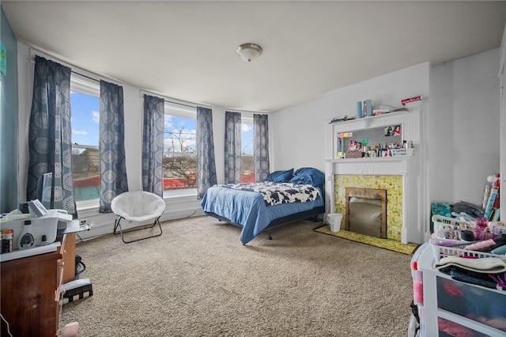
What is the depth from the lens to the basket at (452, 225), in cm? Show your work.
Edge pixels: (431, 218), (472, 222)
Real span across the line of sight ≈ 26.0 cm
Span in pixels = √((472 - 431)² + (222 - 218)²) = 41 px
Focal length ≈ 210 px
Distance from the camera = focal length × real span / span in pixels = 210 × 26.0 / 41 = 133.2 cm
